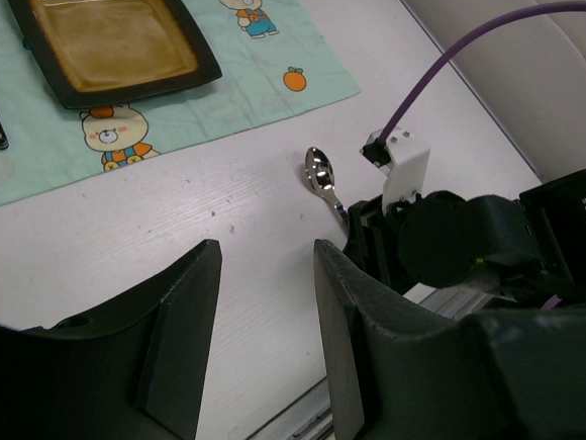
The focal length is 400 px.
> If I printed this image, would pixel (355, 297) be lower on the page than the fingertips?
Yes.
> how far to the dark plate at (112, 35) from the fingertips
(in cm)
I'd put it at 44.4 cm.
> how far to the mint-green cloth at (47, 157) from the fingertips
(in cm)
I'd put it at 34.0 cm.
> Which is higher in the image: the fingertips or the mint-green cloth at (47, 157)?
The mint-green cloth at (47, 157) is higher in the image.
